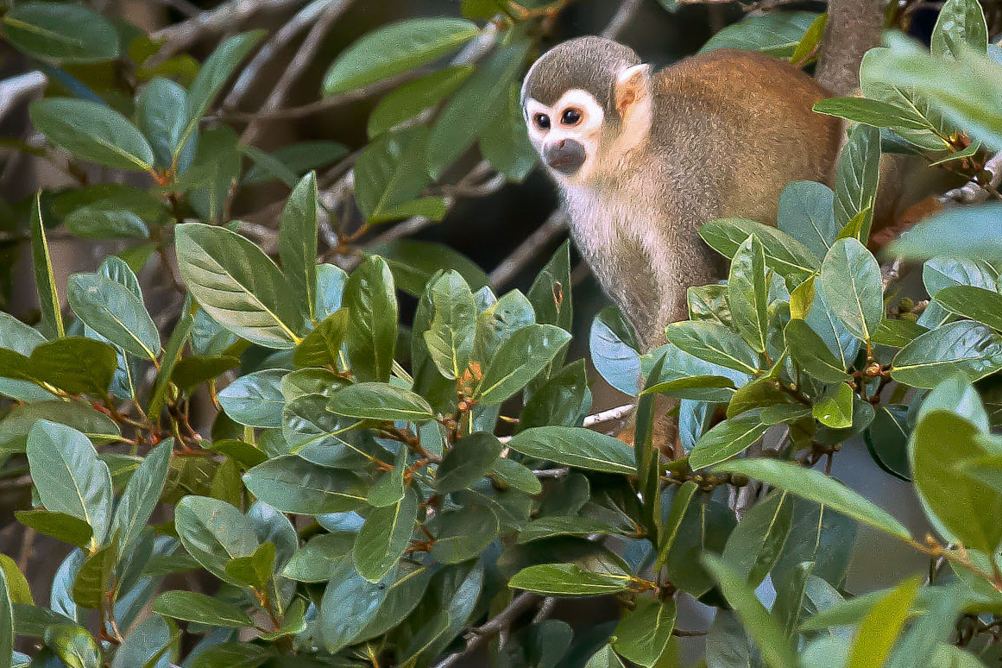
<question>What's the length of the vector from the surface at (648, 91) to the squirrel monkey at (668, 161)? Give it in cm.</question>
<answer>2.9</answer>
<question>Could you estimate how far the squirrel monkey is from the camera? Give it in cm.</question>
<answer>60.9</answer>
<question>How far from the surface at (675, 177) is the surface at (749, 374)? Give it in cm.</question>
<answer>21.6</answer>
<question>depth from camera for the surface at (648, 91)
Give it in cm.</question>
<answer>60.6</answer>
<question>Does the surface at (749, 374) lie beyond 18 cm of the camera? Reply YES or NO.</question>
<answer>YES</answer>
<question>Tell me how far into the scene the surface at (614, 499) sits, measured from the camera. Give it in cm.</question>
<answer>44.0</answer>
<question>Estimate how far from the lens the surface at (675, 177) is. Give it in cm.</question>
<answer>60.9</answer>
